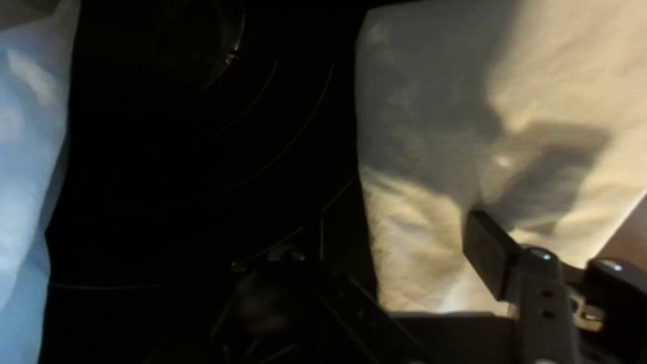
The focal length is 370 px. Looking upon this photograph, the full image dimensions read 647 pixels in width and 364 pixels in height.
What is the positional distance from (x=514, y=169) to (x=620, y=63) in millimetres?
47

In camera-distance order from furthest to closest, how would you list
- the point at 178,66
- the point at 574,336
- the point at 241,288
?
the point at 178,66 > the point at 241,288 > the point at 574,336

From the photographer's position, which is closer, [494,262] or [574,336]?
[574,336]

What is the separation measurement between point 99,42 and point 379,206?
220 mm

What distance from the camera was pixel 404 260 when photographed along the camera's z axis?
0.544 feet

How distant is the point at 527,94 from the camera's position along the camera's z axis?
0.433 ft

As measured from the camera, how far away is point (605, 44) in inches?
4.85

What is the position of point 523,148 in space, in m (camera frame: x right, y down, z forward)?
(0.074, -0.014, 0.139)

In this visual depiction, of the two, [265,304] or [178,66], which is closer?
[265,304]

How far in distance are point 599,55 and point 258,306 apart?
139mm

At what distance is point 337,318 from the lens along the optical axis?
8.7cm

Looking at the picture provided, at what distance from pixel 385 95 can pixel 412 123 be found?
1.5cm

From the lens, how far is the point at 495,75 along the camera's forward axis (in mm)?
131

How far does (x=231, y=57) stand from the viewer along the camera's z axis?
29.5cm

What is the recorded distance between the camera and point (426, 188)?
0.501 feet

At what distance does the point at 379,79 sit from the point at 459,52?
0.096ft

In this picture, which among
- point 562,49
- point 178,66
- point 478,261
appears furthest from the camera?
point 178,66

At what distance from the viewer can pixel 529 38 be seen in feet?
0.410

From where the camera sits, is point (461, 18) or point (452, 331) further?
point (461, 18)

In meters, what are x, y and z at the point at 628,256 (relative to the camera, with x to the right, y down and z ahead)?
(0.493, 0.117, 0.605)

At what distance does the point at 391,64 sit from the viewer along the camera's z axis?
13.8 centimetres

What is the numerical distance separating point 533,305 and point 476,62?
0.274 feet

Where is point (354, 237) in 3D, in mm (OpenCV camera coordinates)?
(16, 30, 211)
